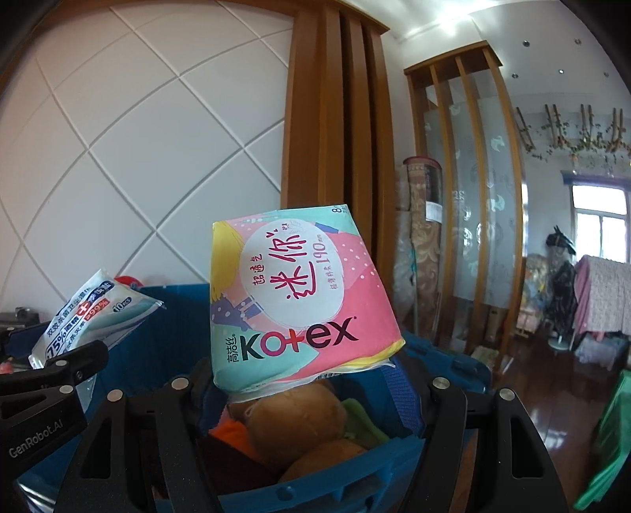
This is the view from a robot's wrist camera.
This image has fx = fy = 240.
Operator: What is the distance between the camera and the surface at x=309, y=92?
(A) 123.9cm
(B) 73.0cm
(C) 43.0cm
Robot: (B)
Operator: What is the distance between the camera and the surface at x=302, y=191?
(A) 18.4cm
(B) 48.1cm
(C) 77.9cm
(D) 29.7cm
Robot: (C)
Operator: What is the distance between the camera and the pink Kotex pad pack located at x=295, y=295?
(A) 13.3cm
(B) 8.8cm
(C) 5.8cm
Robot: (B)
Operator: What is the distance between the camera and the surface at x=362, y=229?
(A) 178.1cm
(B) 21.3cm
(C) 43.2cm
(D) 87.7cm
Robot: (D)
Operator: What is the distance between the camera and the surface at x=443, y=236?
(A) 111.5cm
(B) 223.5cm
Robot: (A)
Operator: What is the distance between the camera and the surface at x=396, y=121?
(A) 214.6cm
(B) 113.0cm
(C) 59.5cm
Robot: (B)
